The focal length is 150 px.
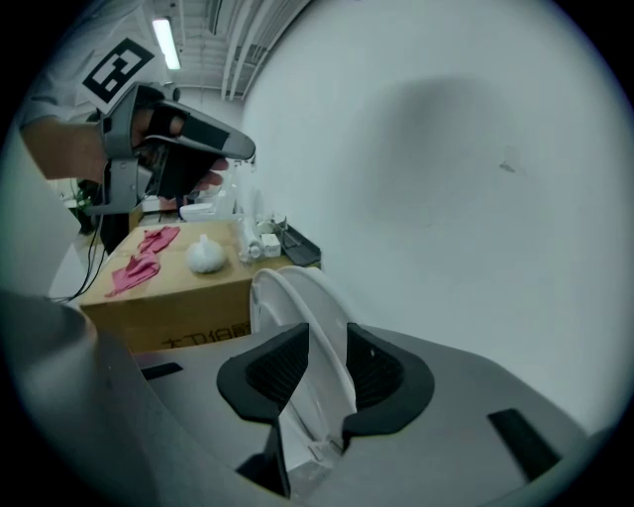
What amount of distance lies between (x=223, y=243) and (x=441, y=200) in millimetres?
700

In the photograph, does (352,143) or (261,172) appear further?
(261,172)

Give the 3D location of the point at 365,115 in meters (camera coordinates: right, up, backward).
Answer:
(0.108, 0.352, -0.296)

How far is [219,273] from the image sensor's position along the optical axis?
0.386 meters

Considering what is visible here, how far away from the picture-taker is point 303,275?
18.1 cm

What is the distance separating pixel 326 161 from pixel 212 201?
181.9 centimetres

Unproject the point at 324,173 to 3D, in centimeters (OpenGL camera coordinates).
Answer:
(0.5, 25.7, -45.5)

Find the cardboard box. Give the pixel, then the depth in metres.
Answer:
(188, 298), 0.306 metres

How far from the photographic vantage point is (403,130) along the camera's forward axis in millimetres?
235

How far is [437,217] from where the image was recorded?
0.724 feet

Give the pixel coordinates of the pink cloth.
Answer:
(143, 259)

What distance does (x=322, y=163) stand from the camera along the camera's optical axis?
17.95 inches

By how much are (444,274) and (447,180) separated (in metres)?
0.163

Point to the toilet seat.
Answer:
(287, 298)

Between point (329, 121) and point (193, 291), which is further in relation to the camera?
point (329, 121)

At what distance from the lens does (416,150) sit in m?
0.226

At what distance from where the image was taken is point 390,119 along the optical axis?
0.249 meters

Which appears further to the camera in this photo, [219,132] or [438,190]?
[438,190]

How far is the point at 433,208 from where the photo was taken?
0.224m

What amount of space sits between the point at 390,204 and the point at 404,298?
20.1cm
